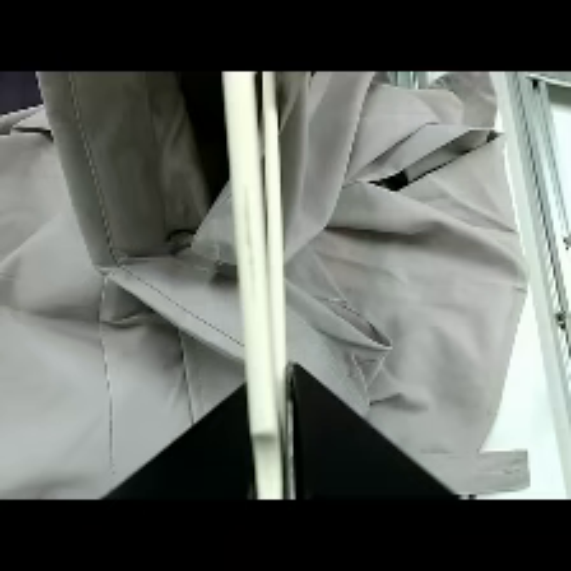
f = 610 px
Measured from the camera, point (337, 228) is 38.7cm away.
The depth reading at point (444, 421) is 35.2cm.
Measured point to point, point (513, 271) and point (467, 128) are 10.5cm apart.
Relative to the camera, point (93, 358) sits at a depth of 29.3cm.
